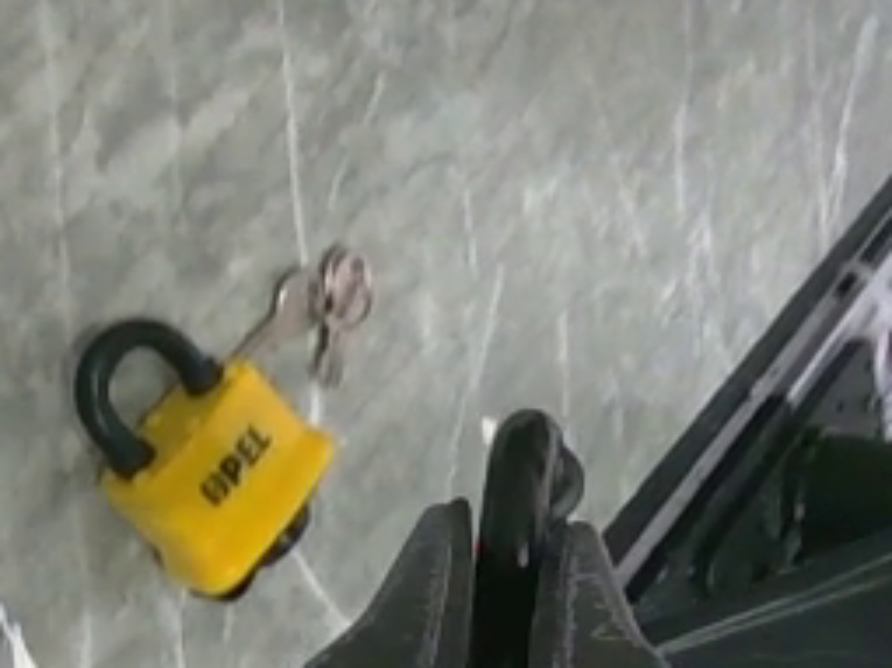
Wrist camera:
Q1. To pick up the brass lock at pixel (215, 477), how wide is it across?
[1] 3 cm
[2] 9 cm
[3] 4 cm
[4] 6 cm
A1. 3

Q2. Which one is more in the foreground, the brass lock at pixel (215, 477) or the key at pixel (292, 313)?
[1] the brass lock
[2] the key
A2. 1

Q3. How far is it from the brass lock at pixel (215, 477) over to the key at pixel (292, 313)?
[1] 11 cm
[2] 7 cm
A3. 2

Q4. Give an estimate of the overall length of the brass lock at pixel (215, 477).
[1] 7 cm
[2] 14 cm
A4. 1

